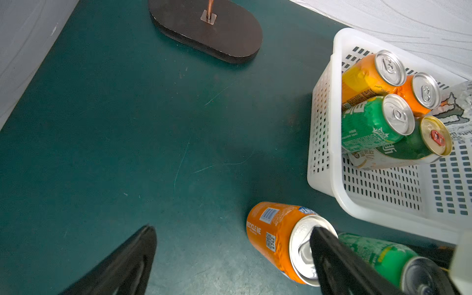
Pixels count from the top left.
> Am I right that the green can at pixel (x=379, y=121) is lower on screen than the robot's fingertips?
No.
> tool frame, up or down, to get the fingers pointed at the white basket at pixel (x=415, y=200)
In the gripper's frame, pointing straight at the white basket at pixel (x=415, y=200) requires the gripper to move down.
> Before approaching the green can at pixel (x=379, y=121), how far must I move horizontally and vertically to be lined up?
Roughly 186 millimetres to the right and 16 millimetres up.
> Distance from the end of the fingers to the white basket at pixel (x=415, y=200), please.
My estimate: 431 millimetres.
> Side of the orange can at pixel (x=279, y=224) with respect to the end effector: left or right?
It's right for the orange can at pixel (x=279, y=224).
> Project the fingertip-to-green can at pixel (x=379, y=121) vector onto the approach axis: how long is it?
Something like 137 millimetres.
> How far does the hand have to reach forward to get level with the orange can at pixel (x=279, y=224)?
49 millimetres more.
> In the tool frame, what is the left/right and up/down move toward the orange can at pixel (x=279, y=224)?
Aligning the claw with the orange can at pixel (x=279, y=224) in the gripper's own frame takes 45 millimetres to the right and 53 millimetres down.
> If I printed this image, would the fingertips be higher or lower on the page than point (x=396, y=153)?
In the image, the fingertips appear lower than point (x=396, y=153).
